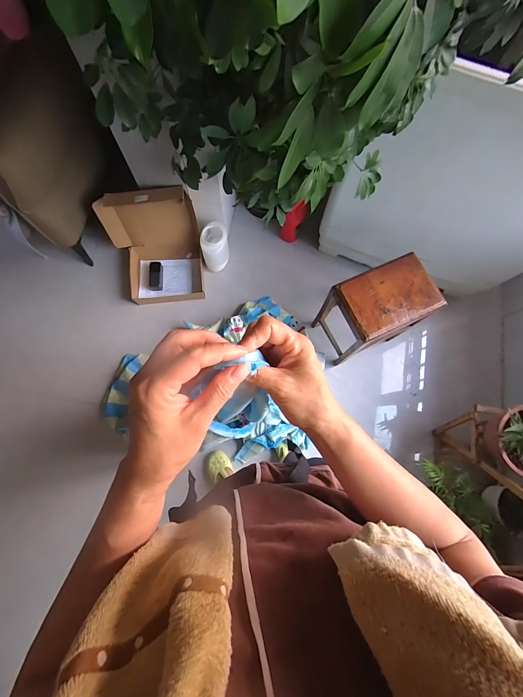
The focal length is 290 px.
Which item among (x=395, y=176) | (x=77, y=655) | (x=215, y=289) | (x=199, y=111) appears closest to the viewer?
(x=77, y=655)

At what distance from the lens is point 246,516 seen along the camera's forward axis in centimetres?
29.6

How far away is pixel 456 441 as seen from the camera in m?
1.22

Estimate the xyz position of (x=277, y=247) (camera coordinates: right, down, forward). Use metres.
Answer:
(0.078, -0.491, 1.437)

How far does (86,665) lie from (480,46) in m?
0.81

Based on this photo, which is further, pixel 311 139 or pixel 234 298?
pixel 234 298

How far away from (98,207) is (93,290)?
422 millimetres

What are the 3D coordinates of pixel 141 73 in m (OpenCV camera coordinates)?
(-0.249, -0.567, 0.608)

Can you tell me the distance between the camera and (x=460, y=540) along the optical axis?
286 millimetres

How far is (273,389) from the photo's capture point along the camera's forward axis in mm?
249

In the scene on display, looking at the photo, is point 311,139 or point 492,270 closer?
point 311,139

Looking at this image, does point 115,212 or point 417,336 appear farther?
point 417,336

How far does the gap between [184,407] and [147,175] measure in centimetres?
117.0

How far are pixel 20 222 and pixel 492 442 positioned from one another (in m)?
1.88

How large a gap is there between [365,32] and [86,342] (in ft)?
5.08

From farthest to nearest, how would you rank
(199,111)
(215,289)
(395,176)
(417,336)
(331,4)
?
(417,336) > (215,289) > (395,176) > (199,111) > (331,4)

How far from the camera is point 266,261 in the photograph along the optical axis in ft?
4.69

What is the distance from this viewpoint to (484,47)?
1.447 feet

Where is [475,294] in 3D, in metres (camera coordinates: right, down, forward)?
(0.978, -0.249, 1.348)

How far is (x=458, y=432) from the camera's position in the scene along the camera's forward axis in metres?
1.20

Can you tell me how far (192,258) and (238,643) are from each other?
1401 millimetres

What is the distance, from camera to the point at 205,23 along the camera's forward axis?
30.8 cm

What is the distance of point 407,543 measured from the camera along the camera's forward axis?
20.7 cm
